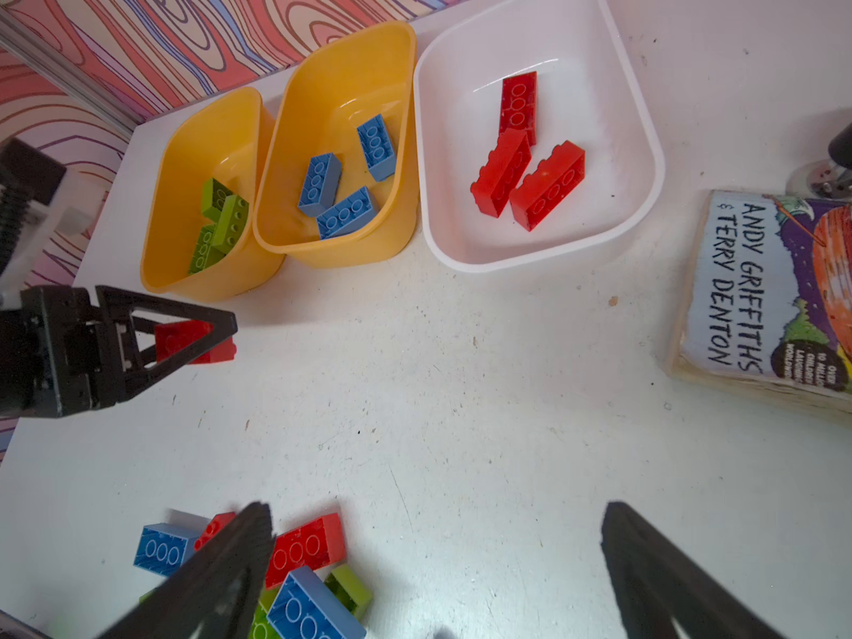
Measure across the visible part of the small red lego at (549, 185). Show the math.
Actual size ≈ 3.3 cm
Edge pixels: (535, 170), (562, 198)
Size in pixels = √((562 − 535)² + (198 − 170)²) = 39 px
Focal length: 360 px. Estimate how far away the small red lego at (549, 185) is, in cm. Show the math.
Distance = focal length × actual size ÷ size in pixels = 360 × 3.3 ÷ 39 = 30.5 cm
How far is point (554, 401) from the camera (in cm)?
26.5
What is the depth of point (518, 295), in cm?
29.9
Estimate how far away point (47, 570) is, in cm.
40.8
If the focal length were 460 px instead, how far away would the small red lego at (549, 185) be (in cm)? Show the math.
Distance = focal length × actual size ÷ size in pixels = 460 × 3.3 ÷ 39 = 38.9 cm
